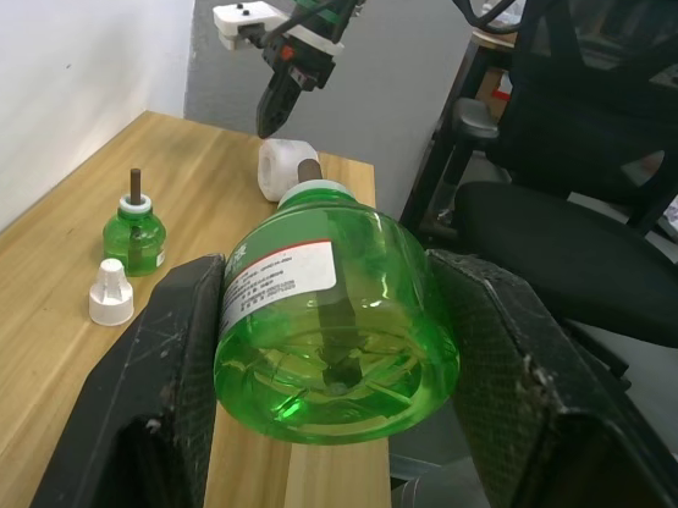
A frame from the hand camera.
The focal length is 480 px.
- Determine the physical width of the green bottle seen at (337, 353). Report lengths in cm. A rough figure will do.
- Around 4 cm
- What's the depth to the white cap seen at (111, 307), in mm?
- Around 295 mm
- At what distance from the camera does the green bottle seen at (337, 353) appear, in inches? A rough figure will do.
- Around 3 in
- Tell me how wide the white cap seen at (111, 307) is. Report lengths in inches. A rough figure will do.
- Around 1 in
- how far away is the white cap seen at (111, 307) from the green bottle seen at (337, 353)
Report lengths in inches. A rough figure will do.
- Around 10 in
